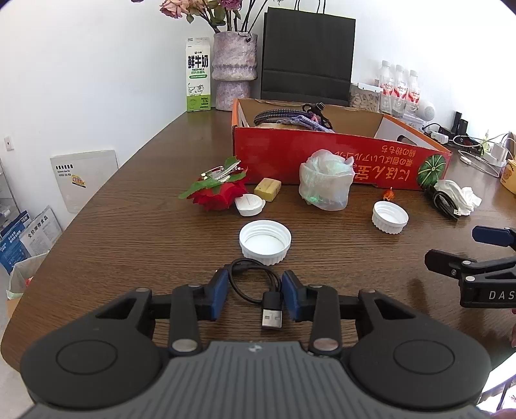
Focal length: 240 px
What would you say the width of the plastic bag located at (326, 176) is?
a. 11 centimeters b. 1 centimeter c. 2 centimeters d. 5 centimeters
d
From this vantage point, how far off is the small white lid located at (250, 204)?
a. 24 centimeters b. 52 centimeters
a
